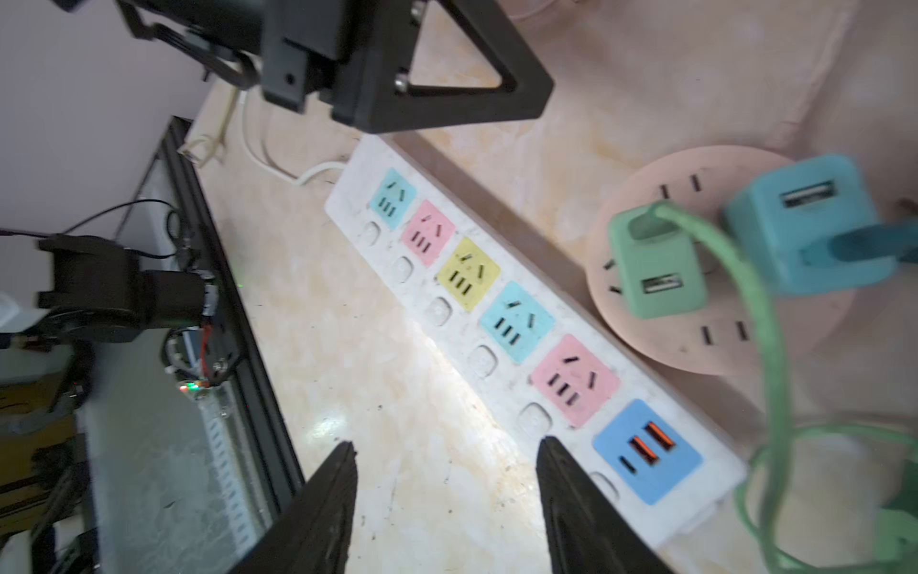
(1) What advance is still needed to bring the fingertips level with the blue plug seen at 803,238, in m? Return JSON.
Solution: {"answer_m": 0.03}
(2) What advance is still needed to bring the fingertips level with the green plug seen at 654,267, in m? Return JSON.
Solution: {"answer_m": 0.05}
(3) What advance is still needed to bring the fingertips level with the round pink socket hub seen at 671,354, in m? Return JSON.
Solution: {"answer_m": 0.06}
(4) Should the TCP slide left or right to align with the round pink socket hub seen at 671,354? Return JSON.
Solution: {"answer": "right"}
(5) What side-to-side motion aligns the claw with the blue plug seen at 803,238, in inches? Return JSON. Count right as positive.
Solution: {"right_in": 5}
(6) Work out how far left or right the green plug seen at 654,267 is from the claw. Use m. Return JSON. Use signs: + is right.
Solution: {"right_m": 0.08}
